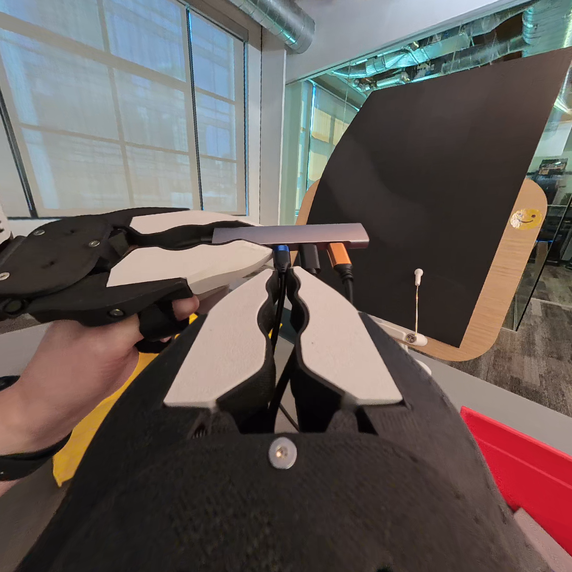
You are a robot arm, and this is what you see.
Question: Compute the depth of the spot at (77, 422) in camera coordinates. [mm]
Answer: around 166mm

Question: From this vantage point, how far off is the hub at (291, 235)? [mm]
Answer: around 161mm

Question: Does the gap between the lens and the black panel at (427, 198) exceed 100mm?
Answer: yes

Question: Estimate the camera's range to the spot at (531, 244). [mm]
Answer: around 266mm

Question: The spot at (256, 122): more than 7000mm from the lens or not?
Answer: no

Question: i need the depth for the spot at (151, 51)
[mm]
Answer: around 2339mm

Question: Depth reading at the spot at (453, 430)? [mm]
Answer: around 58mm

Question: nearer the camera? the spot at (437, 248) or the spot at (190, 163)
Answer: the spot at (437, 248)

